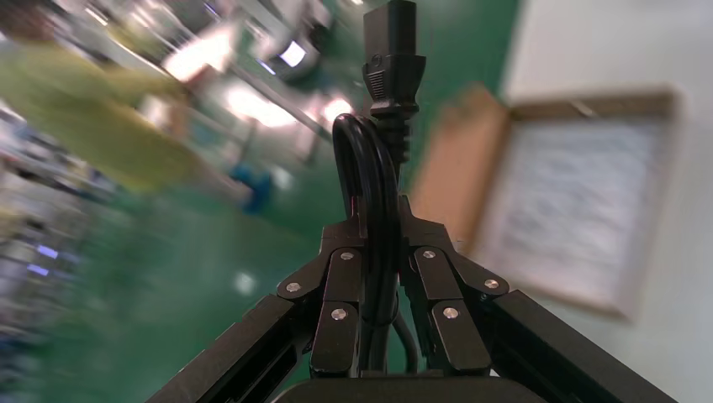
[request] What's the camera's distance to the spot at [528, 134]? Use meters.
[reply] About 0.508m from the camera.
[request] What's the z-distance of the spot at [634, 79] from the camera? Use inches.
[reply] 17.8in, roughly.
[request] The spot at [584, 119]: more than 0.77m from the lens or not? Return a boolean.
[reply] false
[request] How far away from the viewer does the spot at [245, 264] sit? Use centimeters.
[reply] Depth: 217.7cm.
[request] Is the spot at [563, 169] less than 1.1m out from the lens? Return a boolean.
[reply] true
